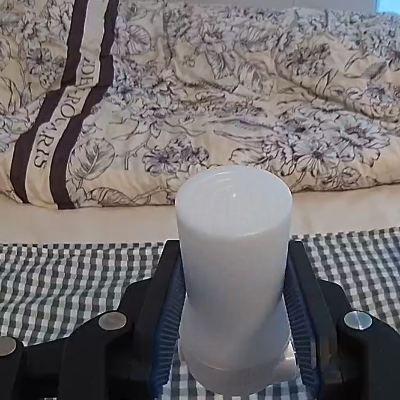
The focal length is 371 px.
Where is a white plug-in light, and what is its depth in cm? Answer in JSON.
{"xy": [233, 275], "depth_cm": 9.3}
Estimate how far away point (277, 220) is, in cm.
9.2
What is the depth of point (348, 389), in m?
0.065
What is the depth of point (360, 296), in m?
0.460
